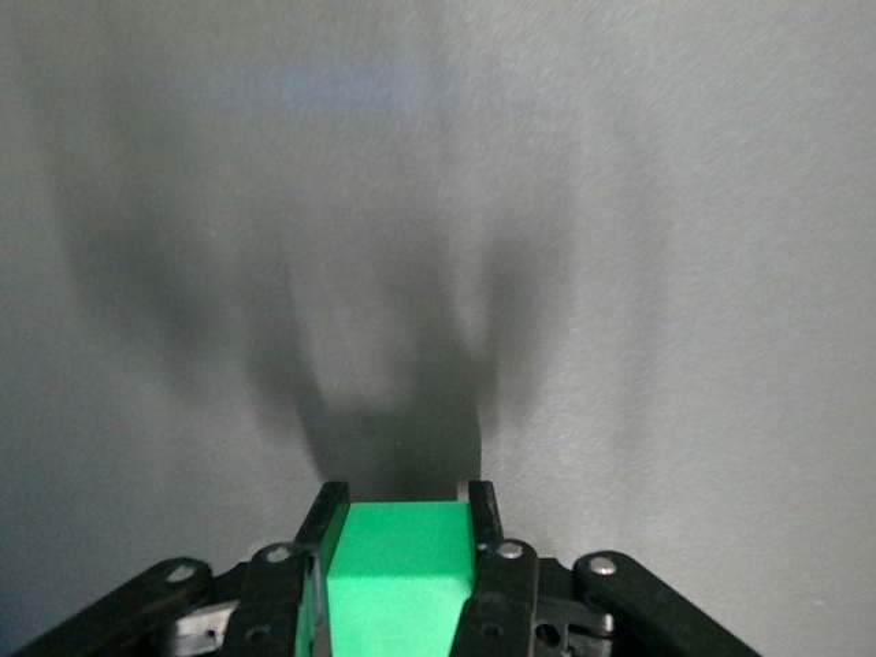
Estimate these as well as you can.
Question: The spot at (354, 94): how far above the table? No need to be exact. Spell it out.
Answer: zero centimetres

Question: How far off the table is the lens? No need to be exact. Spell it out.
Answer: fifteen centimetres

